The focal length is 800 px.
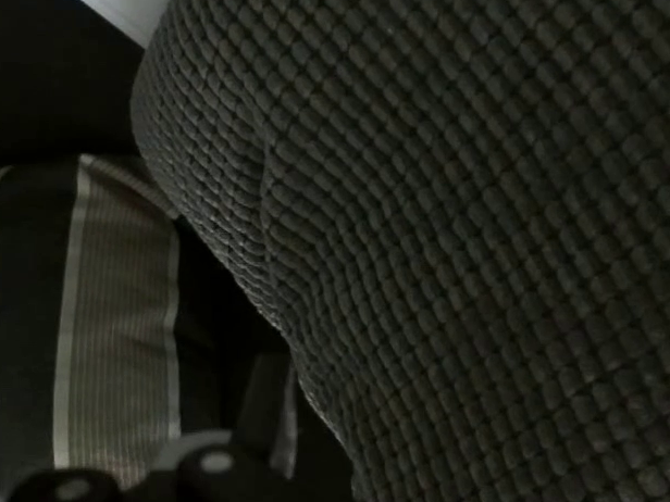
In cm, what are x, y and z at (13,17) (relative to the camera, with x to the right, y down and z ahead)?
(-25.1, -18.2, 64.3)

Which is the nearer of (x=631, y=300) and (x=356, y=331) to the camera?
(x=631, y=300)

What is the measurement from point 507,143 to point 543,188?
26mm

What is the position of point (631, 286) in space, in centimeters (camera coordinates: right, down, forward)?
(11.5, 1.4, 30.6)

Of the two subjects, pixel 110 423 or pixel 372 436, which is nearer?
pixel 372 436

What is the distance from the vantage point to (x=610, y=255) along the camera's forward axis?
0.312 meters

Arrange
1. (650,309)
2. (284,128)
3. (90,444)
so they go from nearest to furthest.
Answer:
(650,309) → (284,128) → (90,444)

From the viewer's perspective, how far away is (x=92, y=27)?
64.8cm

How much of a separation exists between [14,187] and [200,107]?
1.208ft

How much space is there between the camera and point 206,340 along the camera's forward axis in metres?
0.698

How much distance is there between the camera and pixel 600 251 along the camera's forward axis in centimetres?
31.4

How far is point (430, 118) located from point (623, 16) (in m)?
0.096

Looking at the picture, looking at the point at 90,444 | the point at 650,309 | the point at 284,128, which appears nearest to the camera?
the point at 650,309

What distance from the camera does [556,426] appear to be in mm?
328

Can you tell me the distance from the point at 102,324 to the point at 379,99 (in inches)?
15.03

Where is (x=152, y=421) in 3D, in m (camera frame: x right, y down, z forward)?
(-0.144, 0.135, 0.629)

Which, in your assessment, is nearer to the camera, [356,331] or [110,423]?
[356,331]

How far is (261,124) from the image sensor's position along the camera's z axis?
1.361 feet

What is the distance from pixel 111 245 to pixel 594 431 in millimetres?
500

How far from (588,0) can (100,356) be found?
481mm

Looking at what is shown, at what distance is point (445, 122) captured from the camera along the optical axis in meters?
0.362

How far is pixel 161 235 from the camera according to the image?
2.411 feet

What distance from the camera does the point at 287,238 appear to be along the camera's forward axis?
16.98 inches
